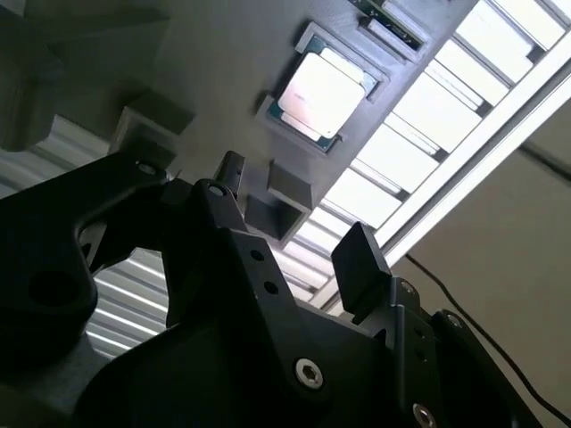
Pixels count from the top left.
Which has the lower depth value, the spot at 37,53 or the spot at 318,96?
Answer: the spot at 37,53
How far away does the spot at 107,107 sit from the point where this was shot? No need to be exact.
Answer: 0.23 m
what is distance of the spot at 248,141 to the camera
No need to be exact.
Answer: 0.24 m
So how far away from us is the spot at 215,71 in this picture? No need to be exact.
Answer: 0.22 m
